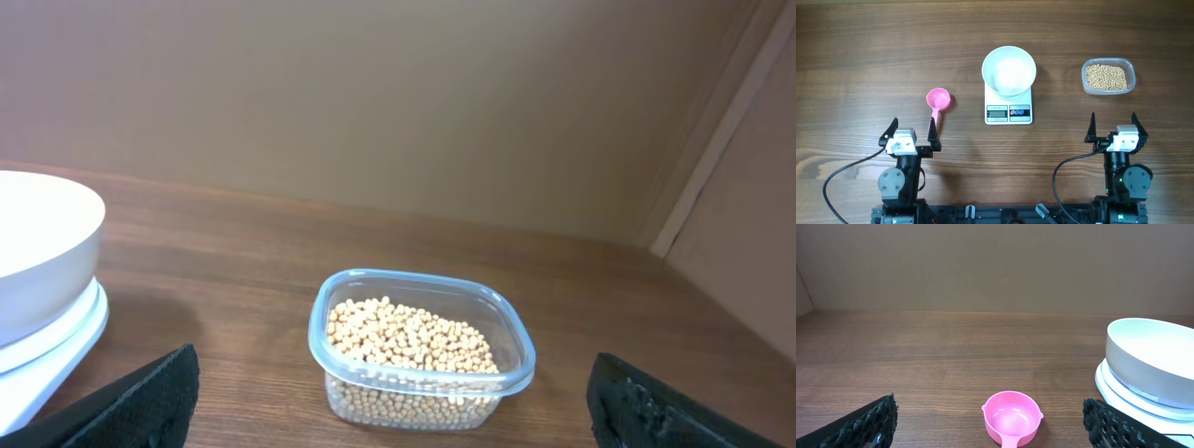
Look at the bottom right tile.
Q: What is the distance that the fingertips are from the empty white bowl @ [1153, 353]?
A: 38.1 cm
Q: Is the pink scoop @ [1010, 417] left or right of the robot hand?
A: Right
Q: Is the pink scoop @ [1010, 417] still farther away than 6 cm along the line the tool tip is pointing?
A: Yes
